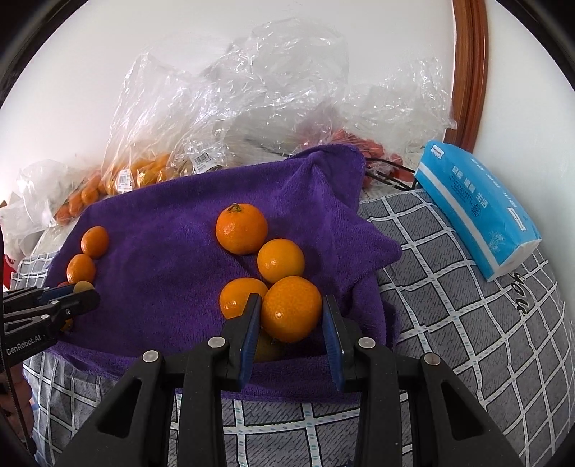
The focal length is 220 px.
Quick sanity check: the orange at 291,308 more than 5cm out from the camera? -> Yes
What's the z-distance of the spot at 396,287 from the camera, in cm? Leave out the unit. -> 15.2
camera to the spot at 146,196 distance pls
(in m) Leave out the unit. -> 0.227
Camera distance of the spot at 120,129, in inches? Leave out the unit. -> 9.6
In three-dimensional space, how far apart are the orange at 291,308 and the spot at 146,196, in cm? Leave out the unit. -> 23.6
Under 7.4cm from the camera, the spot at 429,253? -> No
